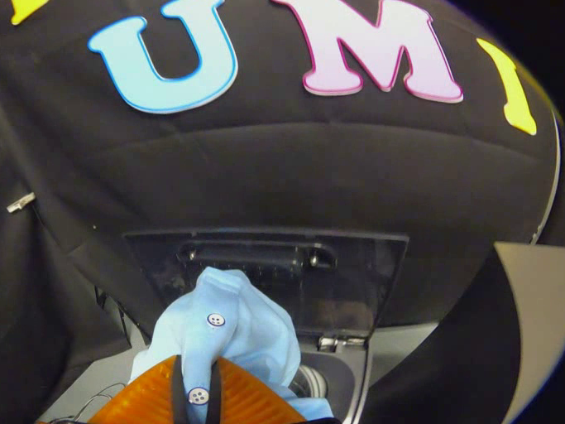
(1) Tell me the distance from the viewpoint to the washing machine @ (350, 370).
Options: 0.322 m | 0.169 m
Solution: 0.322 m
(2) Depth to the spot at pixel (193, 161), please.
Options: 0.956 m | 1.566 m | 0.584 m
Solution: 0.584 m
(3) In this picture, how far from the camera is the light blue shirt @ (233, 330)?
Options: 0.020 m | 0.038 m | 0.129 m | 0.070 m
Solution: 0.129 m
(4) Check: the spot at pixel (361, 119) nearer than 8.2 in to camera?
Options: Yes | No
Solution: No
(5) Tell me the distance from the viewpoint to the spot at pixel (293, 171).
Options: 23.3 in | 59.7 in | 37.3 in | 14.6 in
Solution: 23.3 in
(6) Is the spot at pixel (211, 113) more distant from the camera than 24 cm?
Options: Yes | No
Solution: Yes
